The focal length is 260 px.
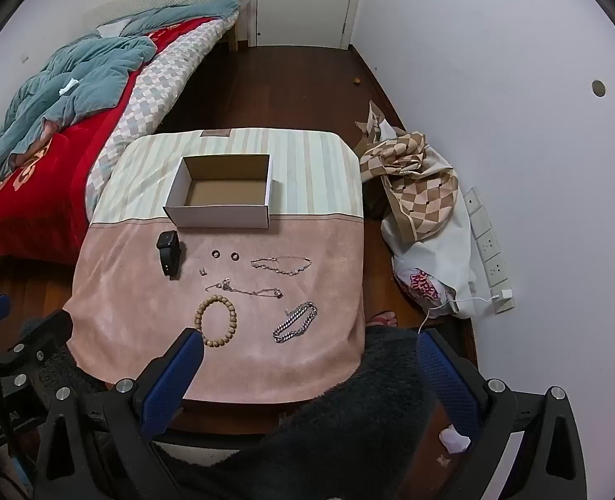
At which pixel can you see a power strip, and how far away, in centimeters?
[488,245], 71.1 centimeters

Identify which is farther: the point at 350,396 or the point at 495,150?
the point at 495,150

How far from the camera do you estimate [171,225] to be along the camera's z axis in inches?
17.45

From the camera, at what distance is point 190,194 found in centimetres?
47.5

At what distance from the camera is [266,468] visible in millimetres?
237

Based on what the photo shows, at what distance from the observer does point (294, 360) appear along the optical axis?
14.27 inches

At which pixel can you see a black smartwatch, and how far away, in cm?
(169,250), 37.6 cm

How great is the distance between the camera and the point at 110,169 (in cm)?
48.7

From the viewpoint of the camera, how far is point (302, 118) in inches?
51.42

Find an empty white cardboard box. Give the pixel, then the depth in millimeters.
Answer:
[220,218], 422 millimeters

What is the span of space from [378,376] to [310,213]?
12.23 inches

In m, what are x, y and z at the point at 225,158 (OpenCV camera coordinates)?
(-0.155, -0.174, 0.448)

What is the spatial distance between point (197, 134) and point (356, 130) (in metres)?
0.999

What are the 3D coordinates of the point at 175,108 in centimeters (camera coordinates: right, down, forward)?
(-83.8, -90.8, 128.8)

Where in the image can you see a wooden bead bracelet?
(215,320)

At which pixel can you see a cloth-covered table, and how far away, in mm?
[320,357], 366 mm

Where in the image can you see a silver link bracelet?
(296, 322)

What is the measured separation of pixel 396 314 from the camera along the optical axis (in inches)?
34.20

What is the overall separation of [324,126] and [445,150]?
66.4 cm

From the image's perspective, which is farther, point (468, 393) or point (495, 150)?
point (495, 150)

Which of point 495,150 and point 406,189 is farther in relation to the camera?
point 406,189

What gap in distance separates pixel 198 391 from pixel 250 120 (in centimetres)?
133.4

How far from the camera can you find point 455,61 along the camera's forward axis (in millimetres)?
694
